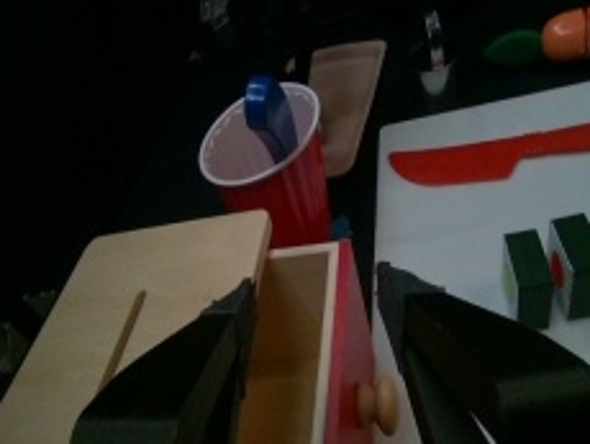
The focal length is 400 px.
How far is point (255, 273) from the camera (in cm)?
20.4
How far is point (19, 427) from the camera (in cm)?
19.5
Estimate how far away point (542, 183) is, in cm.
29.3
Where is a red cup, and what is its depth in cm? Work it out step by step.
Position in the image: (293, 191)
Opposite edges: (204, 172), (322, 161)
Apparent span = √((322 − 204)² + (172 − 161)²) = 119 px
True span ≈ 8.2 cm
Depth = focal length × true span / apparent span = 400 × 8.2 / 119 = 27.6 cm
